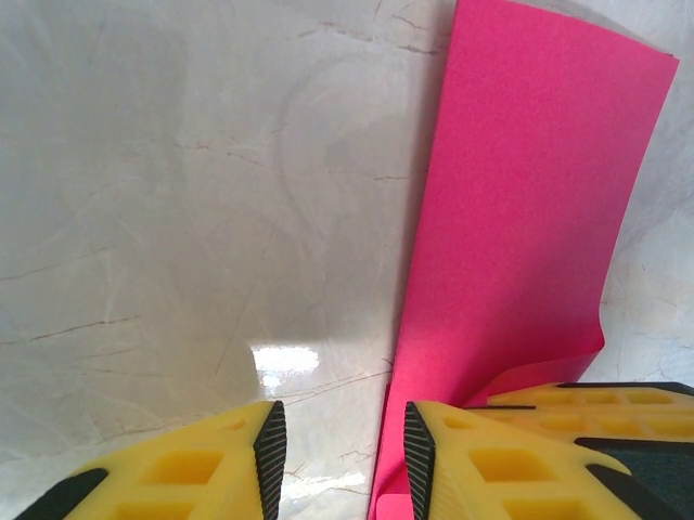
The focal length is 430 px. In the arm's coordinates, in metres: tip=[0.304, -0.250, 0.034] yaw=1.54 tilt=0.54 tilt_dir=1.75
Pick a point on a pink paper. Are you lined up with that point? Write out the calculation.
Pink paper: pixel (553, 98)
Where the gripper would land: (311, 384)
Error right in the picture ≈ 0.070 m
Error up in the picture ≈ 0.067 m
Picture right, in the arm's axes = (cos(yaw), sin(yaw)) = (cos(1.54), sin(1.54)) = (0.031, 1.000)
Picture up, in the arm's axes = (-sin(yaw), cos(yaw)) = (-1.000, 0.031)
Move = error right × picture right + error up × picture up = 0.070 × (0.031, 1.000) + 0.067 × (-1.000, 0.031) = (-0.065, 0.072) m
Goal = tip + move = (0.304, -0.250) + (-0.065, 0.072) = (0.239, -0.178) m
Distance to move = √((-0.065)² + 0.072²) = 0.097 m
Lined up (within 0.02 m)? 0.097 ≥ 0.02, so no
